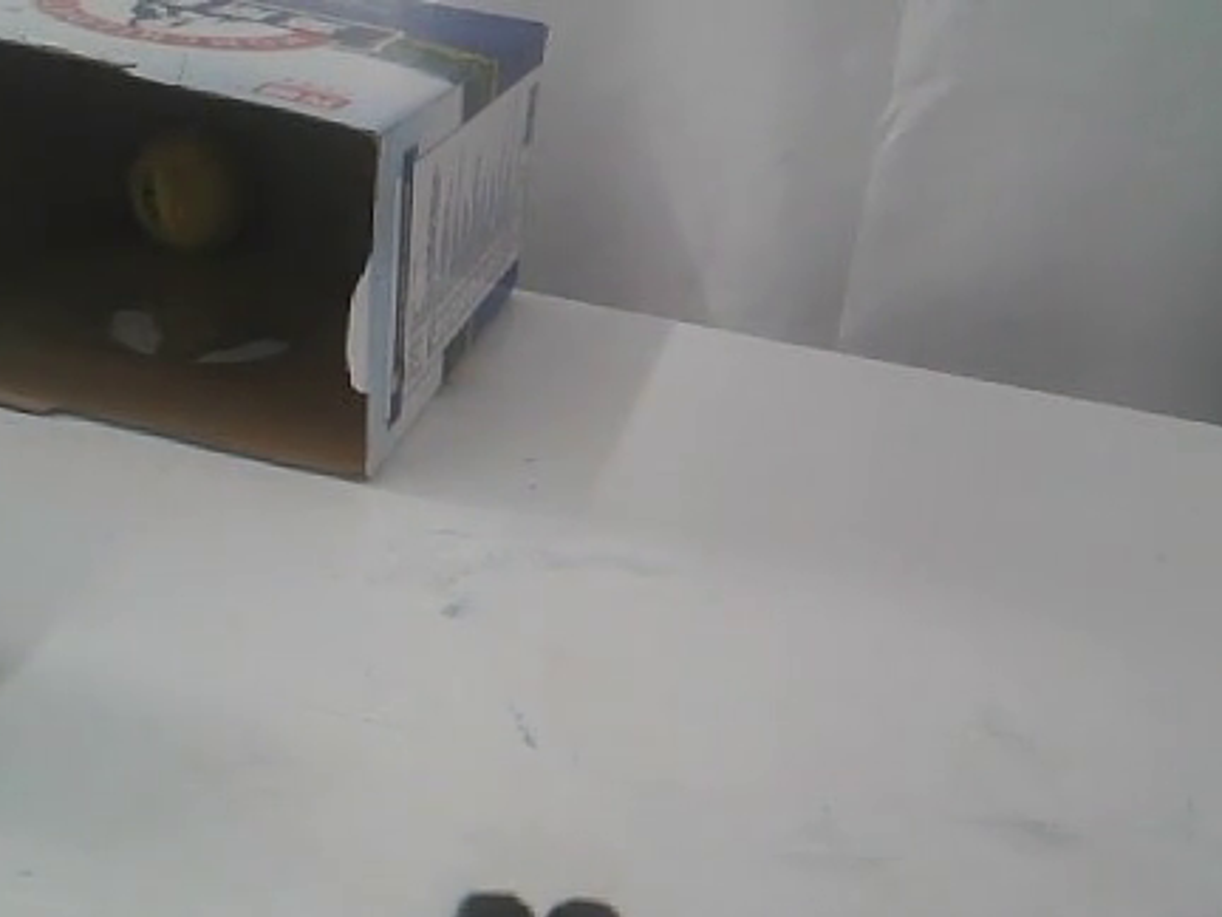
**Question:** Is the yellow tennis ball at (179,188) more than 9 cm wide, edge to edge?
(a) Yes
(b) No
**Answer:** b

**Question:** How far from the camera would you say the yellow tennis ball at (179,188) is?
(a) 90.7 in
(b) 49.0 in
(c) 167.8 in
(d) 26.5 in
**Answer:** d

